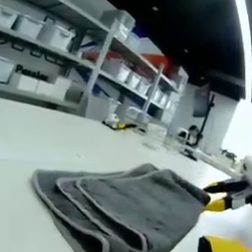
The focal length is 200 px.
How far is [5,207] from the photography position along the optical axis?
0.18 metres

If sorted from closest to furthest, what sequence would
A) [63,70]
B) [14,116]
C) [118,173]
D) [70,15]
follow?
[118,173], [14,116], [70,15], [63,70]

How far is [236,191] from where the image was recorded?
443mm

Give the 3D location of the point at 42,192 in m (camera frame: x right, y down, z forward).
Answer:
(-0.107, 0.086, 0.237)

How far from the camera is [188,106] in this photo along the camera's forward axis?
20.117ft

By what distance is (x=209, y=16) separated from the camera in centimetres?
282.2

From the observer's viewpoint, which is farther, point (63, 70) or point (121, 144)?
point (63, 70)

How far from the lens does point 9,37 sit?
2.06m

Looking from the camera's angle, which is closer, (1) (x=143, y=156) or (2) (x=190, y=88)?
(1) (x=143, y=156)

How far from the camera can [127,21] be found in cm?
277.9

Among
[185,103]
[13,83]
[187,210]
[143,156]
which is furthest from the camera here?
[185,103]

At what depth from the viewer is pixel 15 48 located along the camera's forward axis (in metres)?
2.21

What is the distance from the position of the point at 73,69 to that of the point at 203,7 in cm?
232.8

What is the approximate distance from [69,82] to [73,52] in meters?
0.65

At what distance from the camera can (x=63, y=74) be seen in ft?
9.69

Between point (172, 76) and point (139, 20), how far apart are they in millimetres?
1968

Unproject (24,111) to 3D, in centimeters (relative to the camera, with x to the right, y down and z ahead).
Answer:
(-39.6, -6.7, 72.7)

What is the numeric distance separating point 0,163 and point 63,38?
2.16 m

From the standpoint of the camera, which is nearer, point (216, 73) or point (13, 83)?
point (13, 83)

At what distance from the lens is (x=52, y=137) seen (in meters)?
0.53

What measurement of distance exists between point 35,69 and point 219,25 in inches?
121.09

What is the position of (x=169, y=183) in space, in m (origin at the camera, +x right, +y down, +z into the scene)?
(0.097, 0.121, 0.421)

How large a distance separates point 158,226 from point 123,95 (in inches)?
161.23
